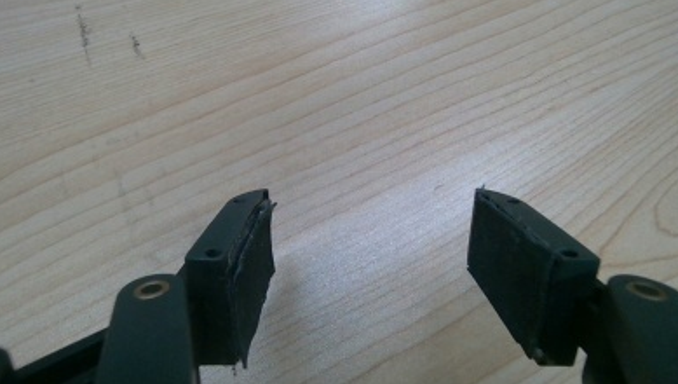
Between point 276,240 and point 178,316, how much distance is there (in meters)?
0.072

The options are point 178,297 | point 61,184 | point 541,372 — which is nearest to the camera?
point 178,297

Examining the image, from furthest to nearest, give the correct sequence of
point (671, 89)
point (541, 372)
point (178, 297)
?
1. point (671, 89)
2. point (541, 372)
3. point (178, 297)

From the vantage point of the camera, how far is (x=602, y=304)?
0.223 ft

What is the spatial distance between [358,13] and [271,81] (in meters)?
0.057

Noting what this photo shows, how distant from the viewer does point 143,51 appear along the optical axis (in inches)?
6.60

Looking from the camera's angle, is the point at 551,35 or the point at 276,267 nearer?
the point at 276,267

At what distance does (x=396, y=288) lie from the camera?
123mm

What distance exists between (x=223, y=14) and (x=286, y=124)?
0.072 m

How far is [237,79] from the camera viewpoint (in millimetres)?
161

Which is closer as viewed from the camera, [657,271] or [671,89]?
[657,271]

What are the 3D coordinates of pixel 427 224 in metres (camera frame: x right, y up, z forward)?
(0.031, -0.011, 0.134)

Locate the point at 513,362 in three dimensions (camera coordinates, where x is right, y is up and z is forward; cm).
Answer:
(5.3, -5.1, 11.4)

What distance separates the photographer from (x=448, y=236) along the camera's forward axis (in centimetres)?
13.2

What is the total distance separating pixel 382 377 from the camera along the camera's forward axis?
0.112 meters

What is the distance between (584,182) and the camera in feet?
0.467

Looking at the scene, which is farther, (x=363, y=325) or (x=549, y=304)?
(x=363, y=325)

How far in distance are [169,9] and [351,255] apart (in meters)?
0.148

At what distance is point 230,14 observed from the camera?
179 mm

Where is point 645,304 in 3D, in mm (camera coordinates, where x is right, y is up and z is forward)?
(51, -19, 63)

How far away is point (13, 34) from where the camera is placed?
17.1 centimetres

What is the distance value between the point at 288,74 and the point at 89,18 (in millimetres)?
102

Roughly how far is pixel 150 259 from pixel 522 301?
112mm
